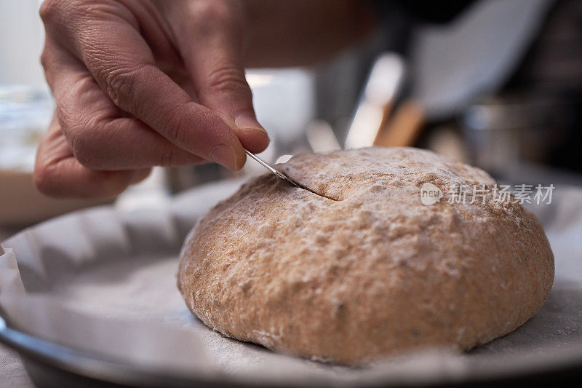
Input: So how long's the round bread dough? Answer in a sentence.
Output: I make the round bread dough about 0.175 m.
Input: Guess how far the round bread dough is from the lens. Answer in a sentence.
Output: That's 0.323 m.
